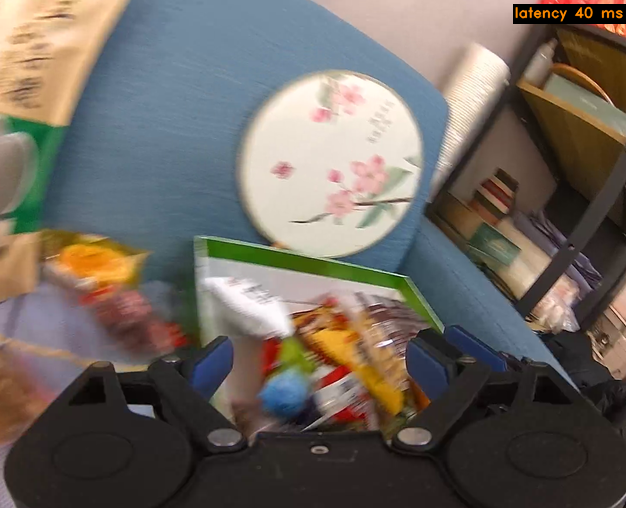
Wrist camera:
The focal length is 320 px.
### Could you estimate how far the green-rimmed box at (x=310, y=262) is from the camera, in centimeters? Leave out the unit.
35.5

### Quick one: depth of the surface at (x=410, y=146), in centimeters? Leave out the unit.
33.7

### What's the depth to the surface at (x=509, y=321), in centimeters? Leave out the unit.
34.7

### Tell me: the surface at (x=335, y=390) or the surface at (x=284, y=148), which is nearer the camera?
surface at (x=335, y=390)

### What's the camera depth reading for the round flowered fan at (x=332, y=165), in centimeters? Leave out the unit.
31.9

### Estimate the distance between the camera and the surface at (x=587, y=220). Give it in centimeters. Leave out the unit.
33.3

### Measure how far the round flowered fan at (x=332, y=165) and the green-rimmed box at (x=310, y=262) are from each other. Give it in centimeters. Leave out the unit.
10.8

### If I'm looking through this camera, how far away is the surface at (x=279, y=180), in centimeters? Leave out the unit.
30.9

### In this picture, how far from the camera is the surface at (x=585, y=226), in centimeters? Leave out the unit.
33.7

